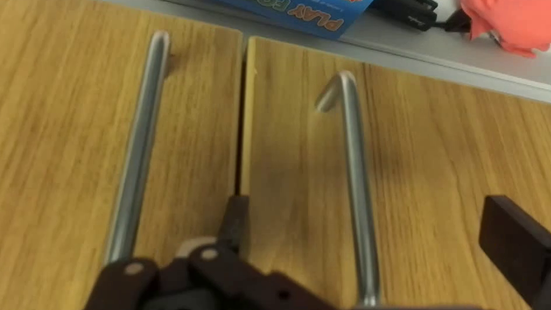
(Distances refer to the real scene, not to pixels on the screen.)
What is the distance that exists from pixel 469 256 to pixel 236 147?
11.3 cm

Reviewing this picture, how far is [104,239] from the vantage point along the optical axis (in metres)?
0.147

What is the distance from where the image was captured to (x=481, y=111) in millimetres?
235

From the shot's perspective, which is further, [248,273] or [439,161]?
[439,161]

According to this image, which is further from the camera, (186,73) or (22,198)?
(186,73)

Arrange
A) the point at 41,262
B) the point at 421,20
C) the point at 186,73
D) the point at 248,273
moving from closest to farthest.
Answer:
the point at 248,273
the point at 41,262
the point at 186,73
the point at 421,20

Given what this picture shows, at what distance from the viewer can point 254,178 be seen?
17.5 cm

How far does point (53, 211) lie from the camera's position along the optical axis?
0.482ft

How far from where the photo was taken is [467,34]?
84.3 cm

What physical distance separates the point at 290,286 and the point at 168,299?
36 mm

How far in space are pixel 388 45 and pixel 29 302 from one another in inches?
28.73

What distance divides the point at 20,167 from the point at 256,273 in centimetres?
10.0

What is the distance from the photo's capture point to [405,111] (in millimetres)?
218

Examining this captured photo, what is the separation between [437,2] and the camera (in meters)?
0.792

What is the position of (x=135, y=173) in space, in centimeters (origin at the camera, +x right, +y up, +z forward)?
(-4.3, -0.6, 13.3)

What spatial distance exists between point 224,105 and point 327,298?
9.1 cm

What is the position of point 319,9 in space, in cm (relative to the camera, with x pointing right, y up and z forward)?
(6.1, 20.4, 60.0)

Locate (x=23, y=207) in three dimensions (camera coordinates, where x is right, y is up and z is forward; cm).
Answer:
(-8.4, -1.8, 14.5)

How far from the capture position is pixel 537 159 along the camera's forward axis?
23.1 cm

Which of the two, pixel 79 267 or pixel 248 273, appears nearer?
pixel 248 273

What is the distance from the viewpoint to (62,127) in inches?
6.35

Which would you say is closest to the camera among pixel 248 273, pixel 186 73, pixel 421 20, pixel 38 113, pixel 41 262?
pixel 248 273

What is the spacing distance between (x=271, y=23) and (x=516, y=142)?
52.4cm
